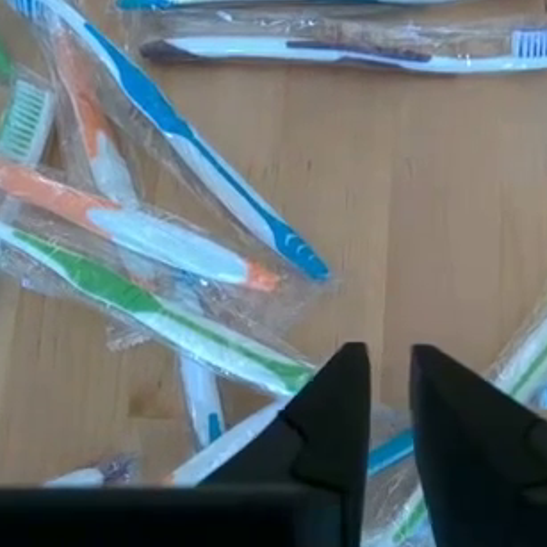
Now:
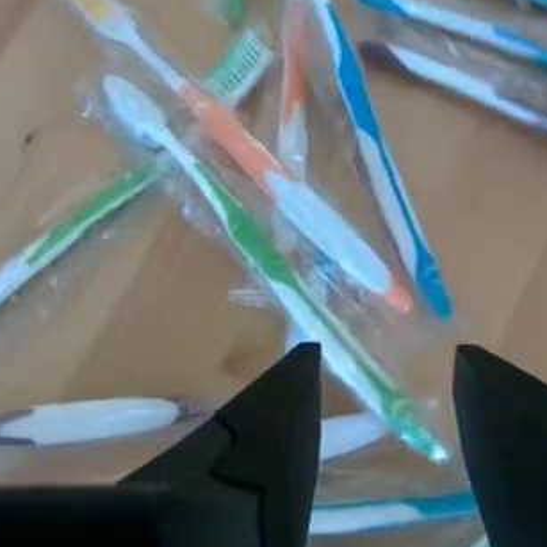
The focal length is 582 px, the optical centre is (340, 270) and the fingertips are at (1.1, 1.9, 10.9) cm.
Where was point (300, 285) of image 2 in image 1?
[164, 307]
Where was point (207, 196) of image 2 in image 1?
[40, 260]
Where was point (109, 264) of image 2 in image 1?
out of view
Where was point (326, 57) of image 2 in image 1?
[107, 77]
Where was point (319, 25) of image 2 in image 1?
[88, 48]
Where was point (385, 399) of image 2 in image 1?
[285, 378]
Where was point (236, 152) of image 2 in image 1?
[51, 205]
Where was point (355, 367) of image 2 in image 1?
[244, 360]
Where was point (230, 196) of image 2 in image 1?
[63, 250]
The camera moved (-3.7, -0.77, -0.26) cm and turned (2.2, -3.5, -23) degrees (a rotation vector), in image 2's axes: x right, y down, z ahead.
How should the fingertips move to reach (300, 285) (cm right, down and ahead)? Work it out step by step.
Same point in image 1: (164, 307)
Lens distortion: small
Corrected for the turn = (164, 307) rotated by (-2.2, 3.5, 23) degrees = (196, 264)
Parallax in x = 196 − 300 = -104 px
Pixels from centre = 196 − 340 = -144 px
Depth = (focal length × move right − pixels from centre × move ahead) ÷ parallax = (582 × (-3.7) − (-144) × (-0.26)) ÷ (-104) = (-2153.4 − 37.44) ÷ (-104) = -2190.84 ÷ (-104) = 21.1 cm
Right of the camera = (x − centre x) × depth ÷ focal length = (300 − 340) × 21.1 ÷ 582 = -1.5 cm
Down from the camera = (y − centre y) × depth ÷ focal length = (285 − 270) × 21.1 ÷ 582 = 0.5 cm
Offset = (right, down, depth) − fingertips = (-1.5, 0.5, 21.1) − (1.1, 1.9, 10.9) = (-2.6, -1.4, 10.2) cm
Is that point where the fingertips would close? no
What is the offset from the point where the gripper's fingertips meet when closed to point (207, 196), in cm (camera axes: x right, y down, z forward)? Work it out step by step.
Same point in image 1: (40, 260)
Lens distortion: small
Corrected for the turn = (40, 260) rotated by (-2.2, 3.5, 23) degrees = (106, 176)
Parallax in x = 106 − 207 = -101 px
Pixels from centre = 106 − 340 = -234 px
Depth = (focal length × move right − pixels from centre × move ahead) ÷ parallax = (582 × (-3.7) − (-234) × (-0.26)) ÷ (-101) = (-2153.4 − 60.84) ÷ (-101) = -2214.24 ÷ (-101) = 21.9 cm
Right of the camera = (x − centre x) × depth ÷ focal length = (207 − 340) × 21.9 ÷ 582 = -5.0 cm
Down from the camera = (y − centre y) × depth ÷ focal length = (196 − 270) × 21.9 ÷ 582 = -2.8 cm
Offset = (right, down, depth) − fingertips = (-5.0, -2.8, 21.9) − (1.1, 1.9, 10.9) = (-6.1, -4.7, 11.0) cm
Is that point where the fingertips would close? no
